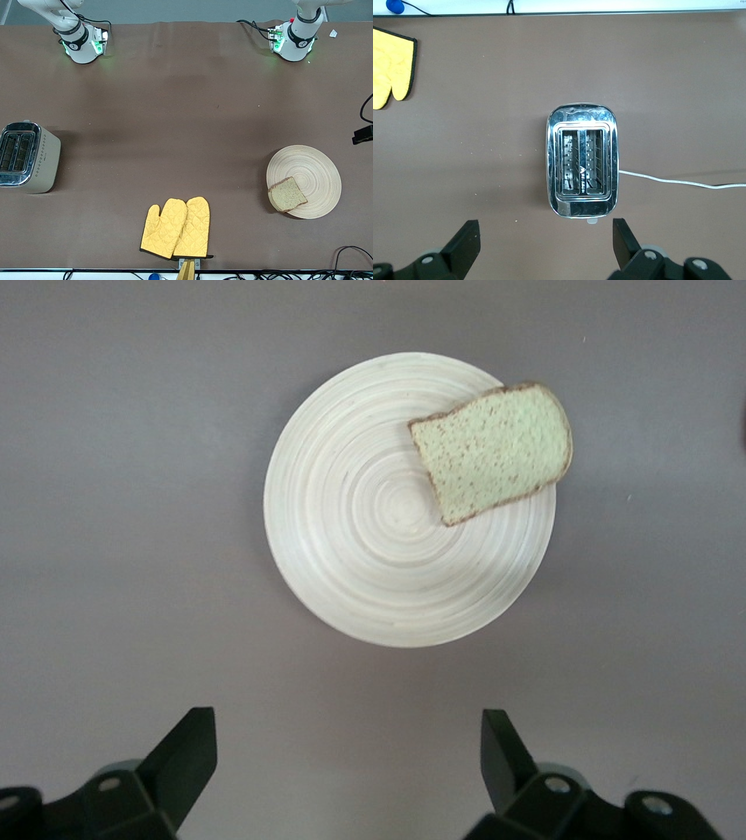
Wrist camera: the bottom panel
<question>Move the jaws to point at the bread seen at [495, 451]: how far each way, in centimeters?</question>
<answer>13 right / 15 up</answer>
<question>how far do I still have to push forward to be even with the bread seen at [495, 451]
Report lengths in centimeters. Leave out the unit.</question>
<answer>30</answer>
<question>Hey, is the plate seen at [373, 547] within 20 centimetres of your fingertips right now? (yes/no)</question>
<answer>No.</answer>
